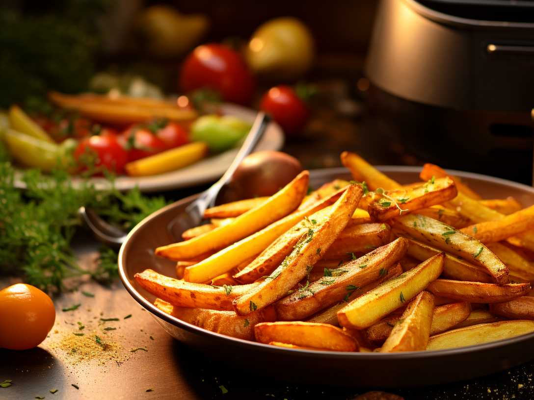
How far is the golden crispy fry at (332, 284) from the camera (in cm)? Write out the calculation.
Opposite edges: (276, 315), (405, 250)
True size ≈ 8.4 cm
Apparent size = sqrt((405 - 276)^2 + (315 - 250)^2) = 144 px
Focal length ≈ 1980 px
Depth = focal length * true size / apparent size = 1980 * 8.4 / 144 = 115.5 cm
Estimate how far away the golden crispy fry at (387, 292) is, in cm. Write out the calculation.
Opposite edges: (340, 324), (443, 267)
True size ≈ 6.8 cm
Apparent size = sqrt((443 - 340)^2 + (324 - 267)^2) = 118 px
Depth = focal length * true size / apparent size = 1980 * 6.8 / 118 = 114.1 cm
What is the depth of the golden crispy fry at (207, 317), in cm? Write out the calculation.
Opposite edges: (154, 304), (275, 313)
True size ≈ 7.1 cm
Apparent size = sqrt((275 - 154)^2 + (313 - 304)^2) = 121 px
Depth = focal length * true size / apparent size = 1980 * 7.1 / 121 = 116.2 cm
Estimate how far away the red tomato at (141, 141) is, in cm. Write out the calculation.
Opposite edges: (128, 160), (163, 143)
True size ≈ 2.9 cm
Apparent size = sqrt((163 - 128)^2 + (160 - 143)^2) = 39 px
Depth = focal length * true size / apparent size = 1980 * 2.9 / 39 = 147.2 cm
